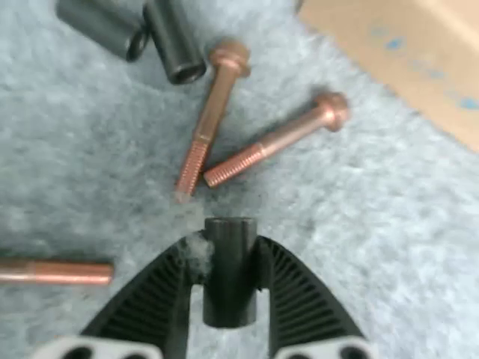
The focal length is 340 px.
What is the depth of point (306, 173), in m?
0.162
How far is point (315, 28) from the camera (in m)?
0.172
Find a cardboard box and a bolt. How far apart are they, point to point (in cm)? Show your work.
Cardboard box: pixel (416, 45), depth ≈ 13.9 cm
Bolt: pixel (330, 114), depth ≈ 15.5 cm
Offset in the image plane ≈ 4.0 cm
Depth offset = 15.5 − 13.9 = 1.6 cm
Straight-line distance = √(offset in the image plane² + depth offset²) = √(4.0² + 1.6²) = 4.3 cm
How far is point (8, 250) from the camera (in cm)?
13.3
